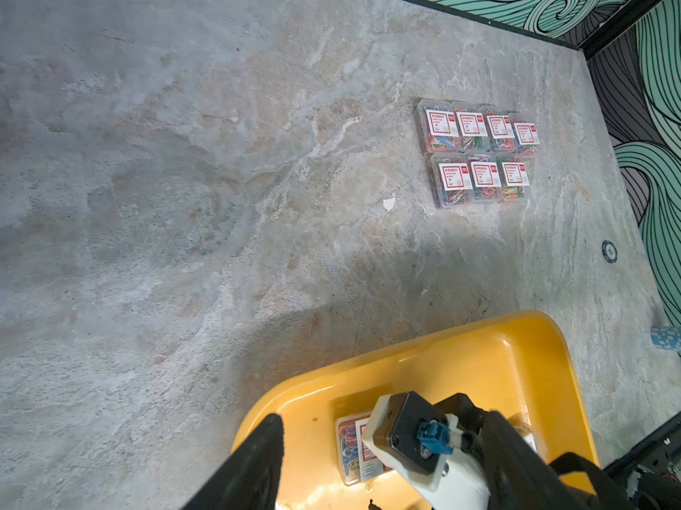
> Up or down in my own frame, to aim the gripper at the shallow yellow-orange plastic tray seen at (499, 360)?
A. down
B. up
A
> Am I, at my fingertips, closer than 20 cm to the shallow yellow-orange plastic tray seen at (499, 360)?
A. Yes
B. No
B
